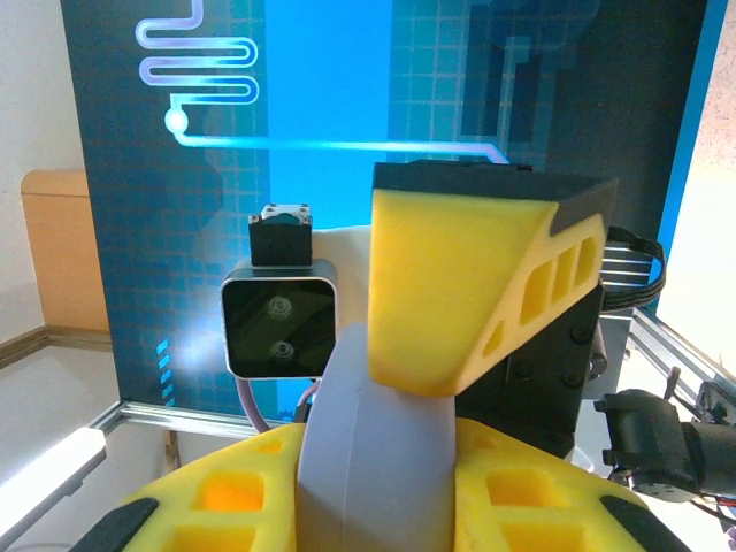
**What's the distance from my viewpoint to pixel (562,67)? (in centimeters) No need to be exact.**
It's about 63 centimeters away.

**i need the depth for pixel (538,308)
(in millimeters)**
It's about 82 millimeters away.

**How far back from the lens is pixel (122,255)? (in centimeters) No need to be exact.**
That's 83 centimeters.

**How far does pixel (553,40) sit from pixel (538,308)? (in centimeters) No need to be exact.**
It's about 68 centimeters.

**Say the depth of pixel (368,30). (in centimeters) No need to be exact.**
Around 65 centimeters.

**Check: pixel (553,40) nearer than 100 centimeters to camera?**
yes

